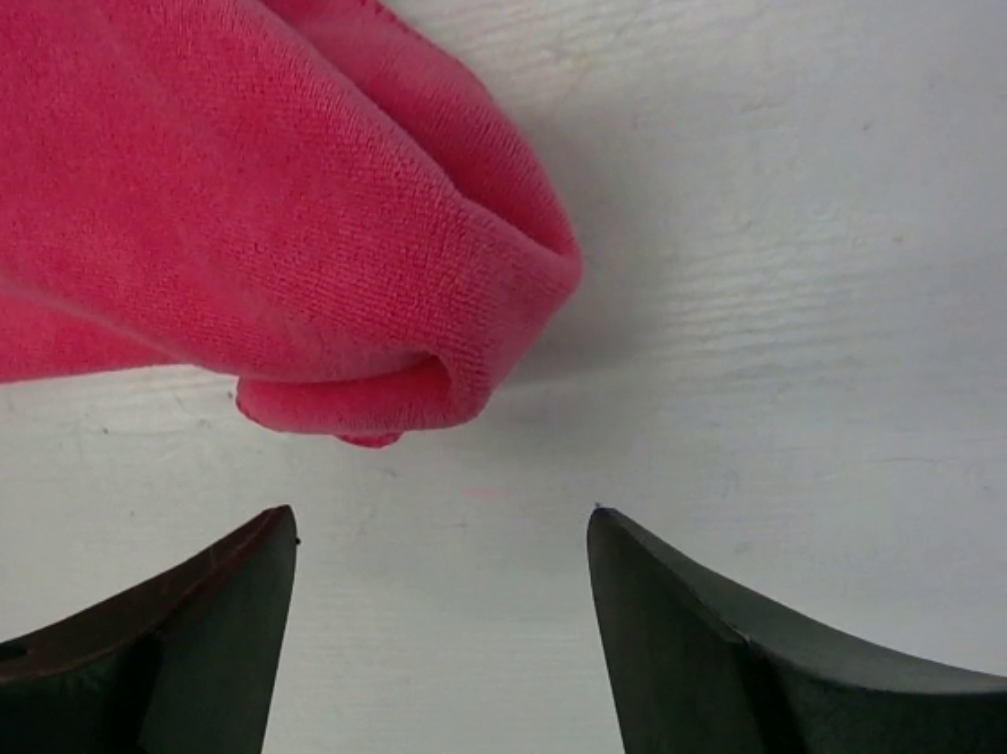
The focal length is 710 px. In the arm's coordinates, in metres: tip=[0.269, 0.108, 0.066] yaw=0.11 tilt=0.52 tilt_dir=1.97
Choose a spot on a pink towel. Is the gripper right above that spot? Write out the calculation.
Pink towel: pixel (266, 191)
Where the gripper would land: (475, 429)
Gap right in the picture: about -0.036 m
Gap up in the picture: about 0.066 m
Picture right, in the arm's axes = (cos(yaw), sin(yaw)) = (cos(0.11), sin(0.11)) = (0.994, 0.110)
Picture up, in the arm's axes = (-sin(yaw), cos(yaw)) = (-0.110, 0.994)
Move = gap right * picture right + gap up * picture up = -0.036 * (0.994, 0.110) + 0.066 * (-0.110, 0.994) = (-0.043, 0.062) m
Target = tip + move = (0.269, 0.108) + (-0.043, 0.062) = (0.226, 0.170) m
Length of the move = sqrt((-0.043)^2 + 0.062^2) = 0.075 m
Lined up (within 0.02 m)? 0.075 >= 0.02, so no
